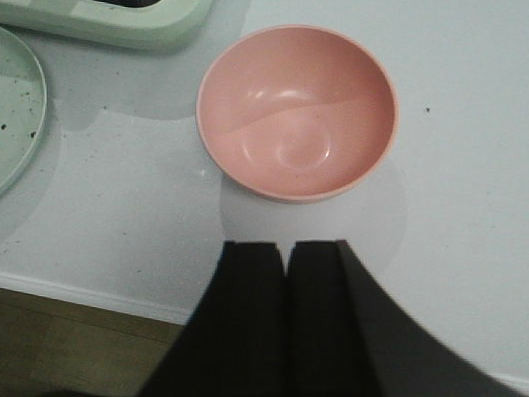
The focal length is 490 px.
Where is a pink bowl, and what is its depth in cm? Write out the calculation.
Position in the image: (296, 107)
Edges: (231, 177), (360, 47)
Span in pixels = sqrt((360 - 231)**2 + (177 - 47)**2) = 183 px
True span ~ 12.8 cm
Depth = focal length * true span / span in pixels = 490 * 12.8 / 183 = 34.3 cm
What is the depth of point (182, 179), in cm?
35.5
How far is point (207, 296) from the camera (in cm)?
8.8
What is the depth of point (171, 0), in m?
0.354
